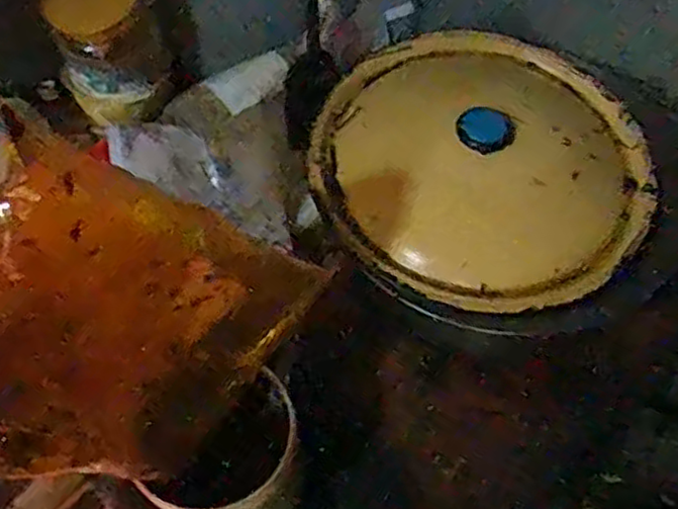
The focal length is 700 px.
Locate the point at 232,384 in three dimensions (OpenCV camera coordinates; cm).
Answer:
(-6.8, 8.3, 45.3)

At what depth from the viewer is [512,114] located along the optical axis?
0.55m

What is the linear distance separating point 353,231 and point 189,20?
1.030 ft

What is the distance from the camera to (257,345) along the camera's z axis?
0.45 metres

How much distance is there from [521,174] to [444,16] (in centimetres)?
21.4

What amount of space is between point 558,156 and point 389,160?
0.414 ft

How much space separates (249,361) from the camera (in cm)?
45.2

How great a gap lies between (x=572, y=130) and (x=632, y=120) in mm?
74

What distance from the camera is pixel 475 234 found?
0.52 meters

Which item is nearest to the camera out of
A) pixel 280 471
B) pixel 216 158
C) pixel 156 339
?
pixel 156 339

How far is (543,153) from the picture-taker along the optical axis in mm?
527

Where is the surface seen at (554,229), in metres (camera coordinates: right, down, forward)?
(0.159, -0.019, 0.521)

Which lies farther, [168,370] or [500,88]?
[500,88]

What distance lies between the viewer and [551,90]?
56.2cm

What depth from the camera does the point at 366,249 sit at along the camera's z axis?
0.51 meters

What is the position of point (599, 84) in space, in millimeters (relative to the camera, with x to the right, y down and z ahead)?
(221, -144, 595)

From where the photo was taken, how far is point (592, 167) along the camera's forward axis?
528 millimetres

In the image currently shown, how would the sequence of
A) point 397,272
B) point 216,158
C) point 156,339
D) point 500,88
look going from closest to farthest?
point 156,339
point 397,272
point 500,88
point 216,158

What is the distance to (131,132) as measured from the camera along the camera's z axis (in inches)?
24.57

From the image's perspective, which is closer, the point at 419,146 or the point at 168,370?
the point at 168,370

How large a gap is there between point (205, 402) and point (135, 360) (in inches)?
2.55

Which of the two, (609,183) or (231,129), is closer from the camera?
(609,183)

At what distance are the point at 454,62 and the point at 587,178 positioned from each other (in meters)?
0.16
